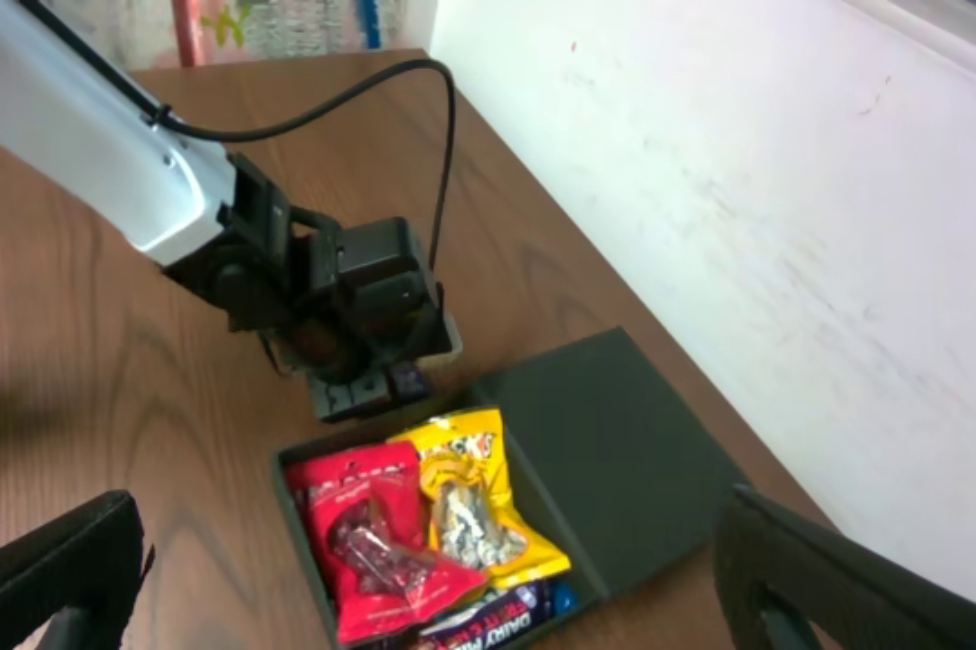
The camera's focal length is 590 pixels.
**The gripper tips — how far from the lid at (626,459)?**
~440 mm

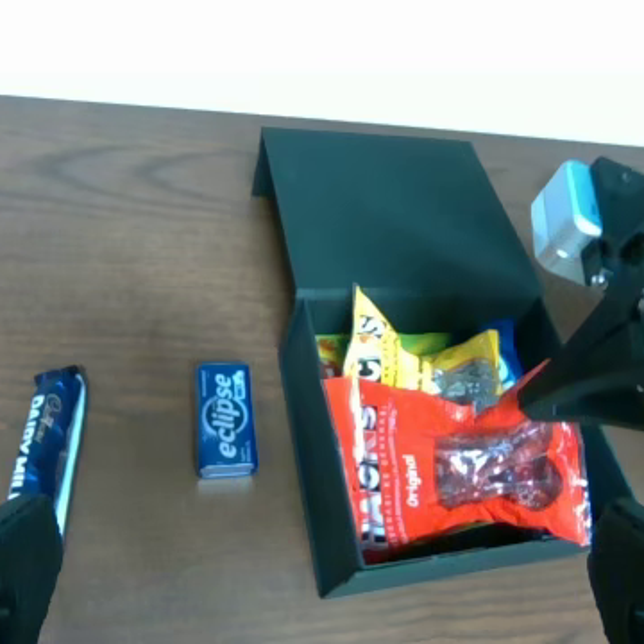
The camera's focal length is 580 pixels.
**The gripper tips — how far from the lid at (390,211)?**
~394 mm

